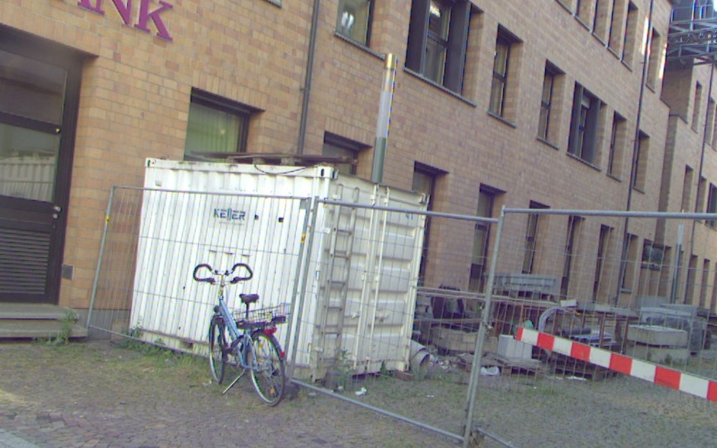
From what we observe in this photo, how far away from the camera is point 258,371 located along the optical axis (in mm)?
7032

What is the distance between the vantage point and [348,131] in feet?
45.8

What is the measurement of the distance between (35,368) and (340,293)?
3.32 m

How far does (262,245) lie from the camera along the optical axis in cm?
875

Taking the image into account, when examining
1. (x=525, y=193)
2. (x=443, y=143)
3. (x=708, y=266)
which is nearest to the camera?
(x=443, y=143)

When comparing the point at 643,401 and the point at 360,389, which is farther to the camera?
the point at 643,401

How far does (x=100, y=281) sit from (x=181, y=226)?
58.1 inches

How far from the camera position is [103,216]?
32.8 feet

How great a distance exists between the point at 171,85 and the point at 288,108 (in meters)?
2.38

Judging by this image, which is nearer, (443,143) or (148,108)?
(148,108)

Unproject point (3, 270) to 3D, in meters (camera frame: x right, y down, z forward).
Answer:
(-4.37, 0.56, 9.40)

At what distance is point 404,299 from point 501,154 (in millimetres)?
9872

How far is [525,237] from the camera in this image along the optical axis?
20484 millimetres

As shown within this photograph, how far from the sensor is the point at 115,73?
396 inches

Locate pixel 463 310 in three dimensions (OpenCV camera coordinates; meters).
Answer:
(2.03, 1.62, 14.36)

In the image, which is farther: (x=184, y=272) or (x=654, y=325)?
(x=654, y=325)

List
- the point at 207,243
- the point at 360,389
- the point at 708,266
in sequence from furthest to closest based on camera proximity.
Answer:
the point at 708,266
the point at 207,243
the point at 360,389

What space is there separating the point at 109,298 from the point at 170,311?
118 centimetres

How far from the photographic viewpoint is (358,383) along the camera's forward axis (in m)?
9.04

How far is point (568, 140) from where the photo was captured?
73.5ft

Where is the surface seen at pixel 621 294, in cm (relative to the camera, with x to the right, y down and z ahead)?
(989, 256, 2776)

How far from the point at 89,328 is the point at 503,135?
12.2m

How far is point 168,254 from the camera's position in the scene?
9.60m
